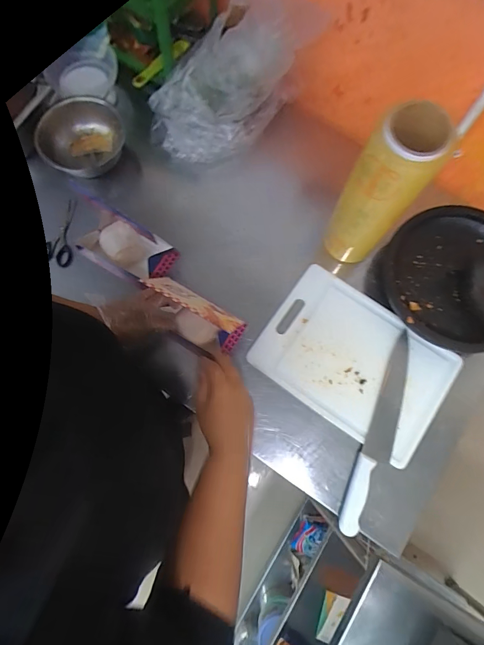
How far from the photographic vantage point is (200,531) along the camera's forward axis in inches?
16.45

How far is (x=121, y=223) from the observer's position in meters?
0.695

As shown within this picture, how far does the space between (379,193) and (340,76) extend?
1.112 ft

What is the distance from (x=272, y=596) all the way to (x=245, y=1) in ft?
5.109

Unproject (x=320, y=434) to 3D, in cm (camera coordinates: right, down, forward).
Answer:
(14.5, 20.7, 66.6)

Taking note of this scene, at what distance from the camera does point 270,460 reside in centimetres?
66.0

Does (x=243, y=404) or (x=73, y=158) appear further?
(x=73, y=158)

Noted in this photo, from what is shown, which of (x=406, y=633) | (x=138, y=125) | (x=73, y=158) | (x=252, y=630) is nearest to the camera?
(x=406, y=633)

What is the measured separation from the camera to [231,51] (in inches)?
25.61

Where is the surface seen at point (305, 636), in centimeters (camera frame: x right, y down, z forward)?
(15.9, 78.3, 89.9)

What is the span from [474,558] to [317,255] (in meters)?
1.463

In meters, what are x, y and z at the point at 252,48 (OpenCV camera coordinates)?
(0.018, -0.487, 0.641)

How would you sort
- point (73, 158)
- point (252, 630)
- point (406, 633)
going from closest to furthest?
point (406, 633) < point (73, 158) < point (252, 630)

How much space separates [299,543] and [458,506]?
73.4cm

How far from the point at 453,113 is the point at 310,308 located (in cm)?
48.5

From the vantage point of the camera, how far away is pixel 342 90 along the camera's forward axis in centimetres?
73.7

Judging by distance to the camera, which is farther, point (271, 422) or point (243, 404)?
point (271, 422)

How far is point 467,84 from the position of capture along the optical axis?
2.177ft

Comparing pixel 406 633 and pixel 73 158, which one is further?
pixel 73 158

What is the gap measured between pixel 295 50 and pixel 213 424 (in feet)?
2.332

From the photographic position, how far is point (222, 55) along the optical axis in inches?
25.97

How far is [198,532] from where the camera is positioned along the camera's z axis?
1.368 feet

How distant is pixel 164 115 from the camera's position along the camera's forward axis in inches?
28.95
